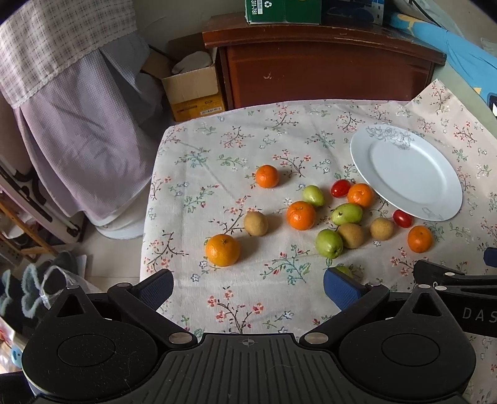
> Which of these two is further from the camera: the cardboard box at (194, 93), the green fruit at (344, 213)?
The cardboard box
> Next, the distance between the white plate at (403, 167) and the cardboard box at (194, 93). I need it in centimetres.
45.6 centimetres
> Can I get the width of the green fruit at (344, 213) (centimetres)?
2.2 centimetres
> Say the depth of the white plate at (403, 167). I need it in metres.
0.299 metres
